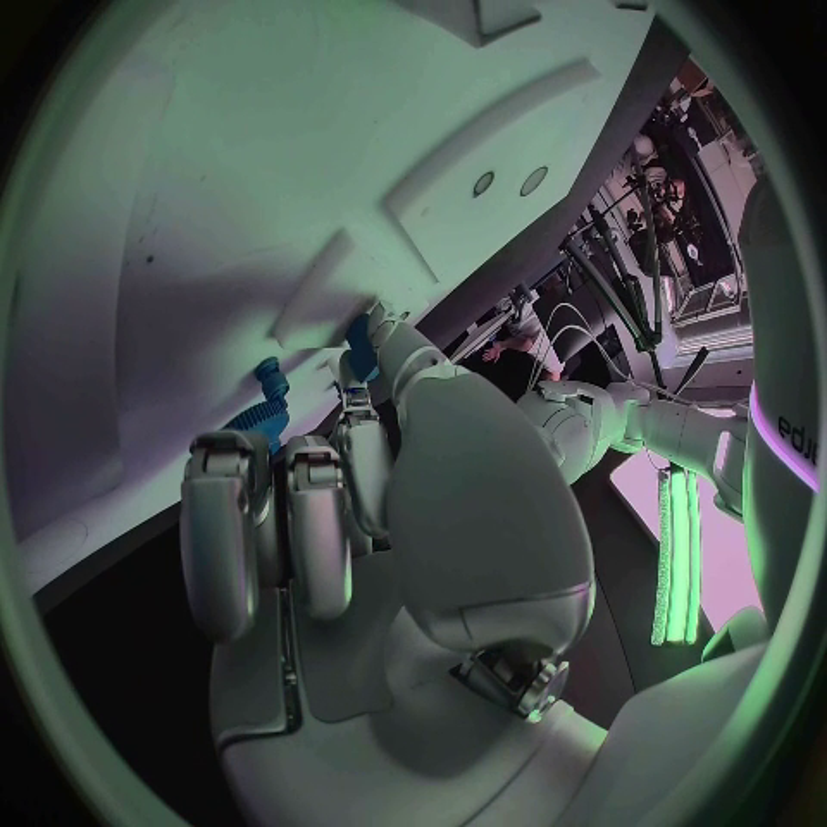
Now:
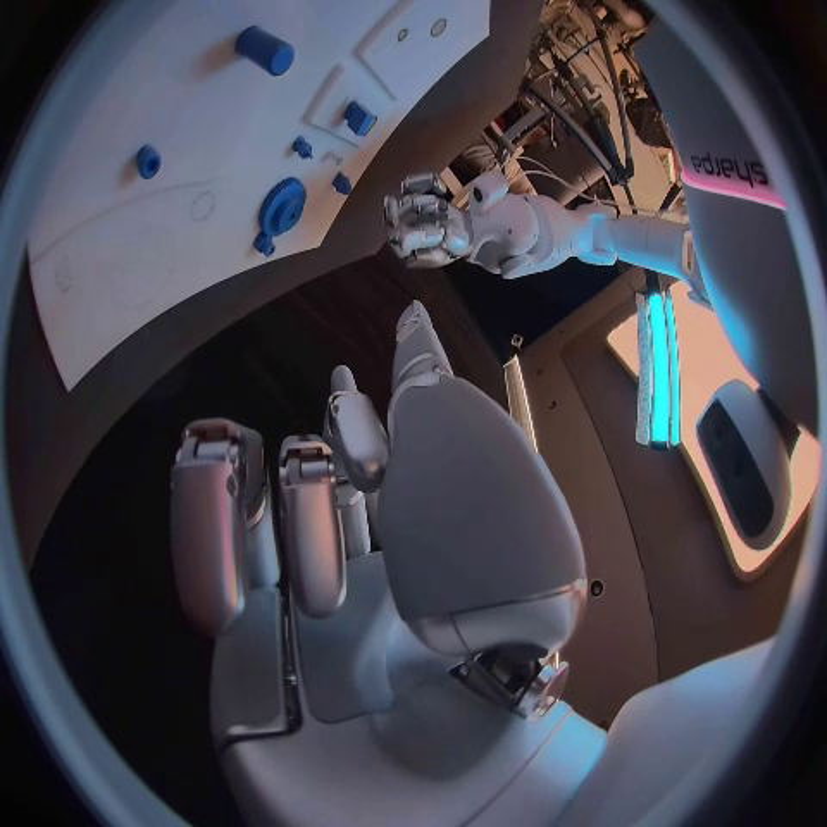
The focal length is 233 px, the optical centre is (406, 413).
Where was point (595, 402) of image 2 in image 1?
[596, 549]
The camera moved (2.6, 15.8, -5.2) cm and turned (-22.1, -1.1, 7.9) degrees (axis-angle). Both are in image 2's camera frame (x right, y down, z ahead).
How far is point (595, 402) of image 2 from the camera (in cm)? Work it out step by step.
Same point in image 1: (596, 549)
Lens distortion: too large to triangulate
Depth ≈ 152.3 cm
